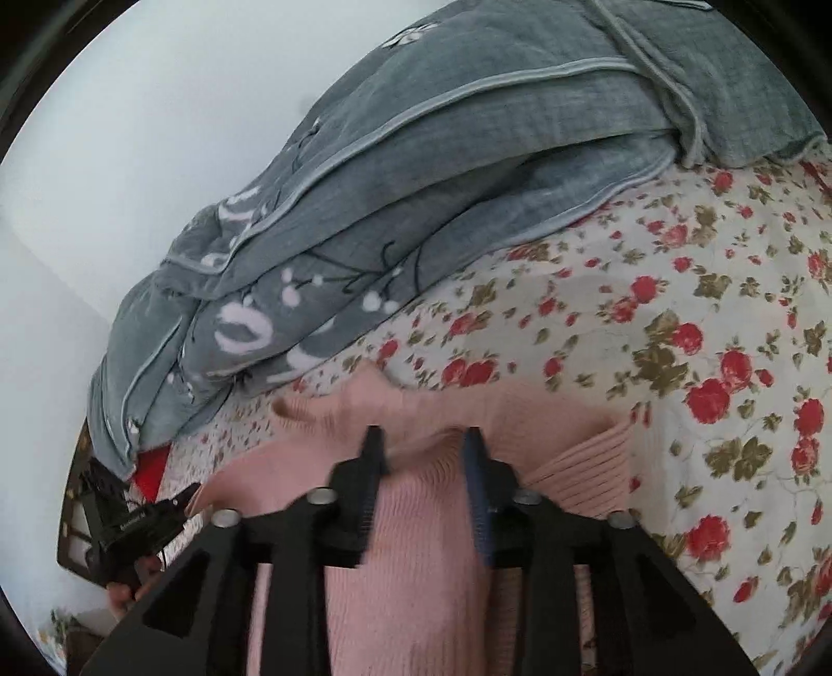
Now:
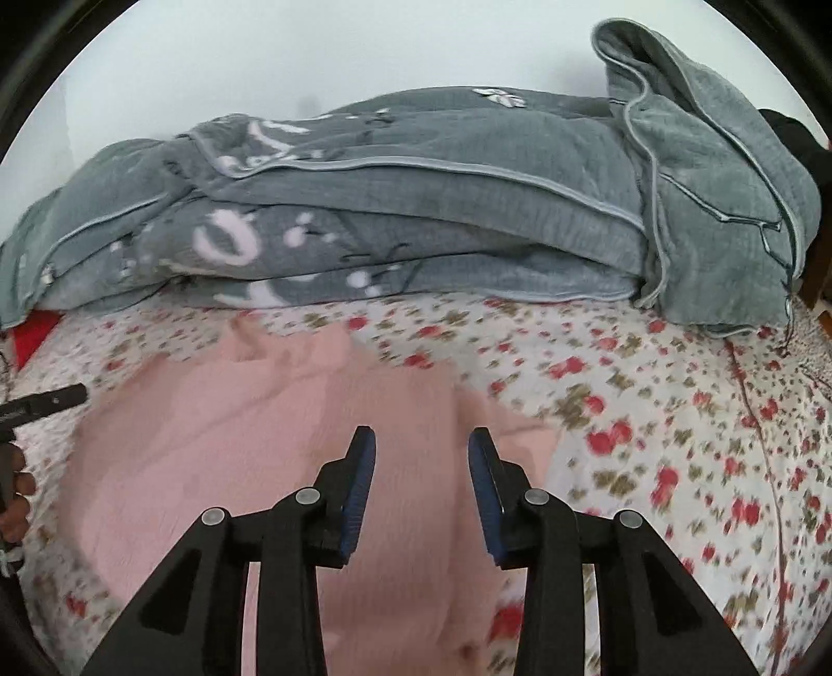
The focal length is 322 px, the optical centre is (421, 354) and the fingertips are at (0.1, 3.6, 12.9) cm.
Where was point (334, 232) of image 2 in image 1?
[318, 272]
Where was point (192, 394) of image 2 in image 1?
[274, 479]
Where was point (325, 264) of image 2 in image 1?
[333, 304]
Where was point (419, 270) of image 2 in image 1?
[420, 261]
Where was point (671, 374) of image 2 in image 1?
[770, 241]
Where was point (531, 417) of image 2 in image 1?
[605, 398]
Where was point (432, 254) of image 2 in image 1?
[425, 235]
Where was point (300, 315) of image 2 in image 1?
[339, 364]
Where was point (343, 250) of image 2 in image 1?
[339, 283]
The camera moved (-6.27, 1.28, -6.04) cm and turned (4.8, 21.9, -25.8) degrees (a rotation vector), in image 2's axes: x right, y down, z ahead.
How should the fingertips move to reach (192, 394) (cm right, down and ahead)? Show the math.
Same point in image 1: (274, 479)
Lens distortion: significant, but it mostly cancels in the depth
With the camera's turn undone = (274, 479) rotated by (-4.8, -21.9, 25.8) degrees = (4, 419)
Parallax in x = 4 - 192 = -188 px
Pixels from centre = 4 - 421 = -417 px
Depth = (focal length * move right - pixels from centre * move ahead) / parallax = (322 * (-6.27) - (-417) * (-6.04)) / (-188) = (-2018.94 - 2518.68) / (-188) = -4537.62 / (-188) = 24.1 cm
Right of the camera ~ -21.2 cm
Down from the camera ~ 3.7 cm
Offset = (right, down, depth) - fingertips = (-21.2, 3.7, 24.1) - (0.1, 3.6, 12.9) = (-21.3, 0.1, 11.2) cm
Between the fingers? no
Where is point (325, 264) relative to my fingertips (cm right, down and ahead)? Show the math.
Same point in image 1: (333, 304)
Lens distortion: small
With the camera's turn undone = (333, 304) rotated by (-4.8, -21.9, 25.8) degrees = (218, 255)
Parallax in x = 218 - 325 = -107 px
Pixels from centre = 218 - 421 = -203 px
Depth = (focal length * move right - pixels from centre * move ahead) / parallax = (322 * (-6.27) - (-203) * (-6.04)) / (-107) = (-2018.94 - 1226.12) / (-107) = -3245.06 / (-107) = 30.3 cm
Right of the camera ~ -9.7 cm
Down from the camera ~ -9.1 cm
Offset = (right, down, depth) - fingertips = (-9.7, -9.1, 30.3) - (0.1, 3.6, 12.9) = (-9.8, -12.7, 17.4) cm
Between the fingers? no
